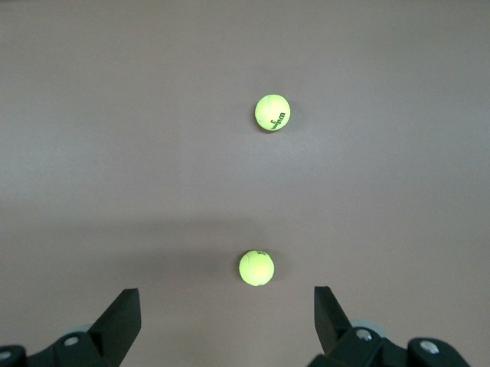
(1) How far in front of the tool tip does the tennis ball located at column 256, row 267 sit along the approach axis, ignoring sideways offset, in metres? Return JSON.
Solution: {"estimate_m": 0.377}
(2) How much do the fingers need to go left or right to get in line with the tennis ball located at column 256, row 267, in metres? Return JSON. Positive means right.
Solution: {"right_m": 0.032}
